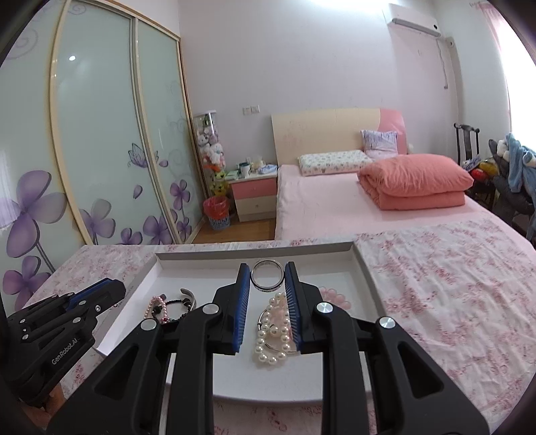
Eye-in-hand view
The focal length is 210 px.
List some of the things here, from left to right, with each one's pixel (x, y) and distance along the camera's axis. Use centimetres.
1. red trash bin: [216, 208], 197.3 cm
2. pink white nightstand: [255, 196], 201.6 cm
3. white pearl bracelet: [274, 321], 20.2 cm
4. white rectangular tray: [340, 267], 27.6 cm
5. white floral pillow: [352, 161], 166.0 cm
6. white floral pillow: [378, 146], 180.9 cm
7. pink folded quilt: [415, 181], 89.6 cm

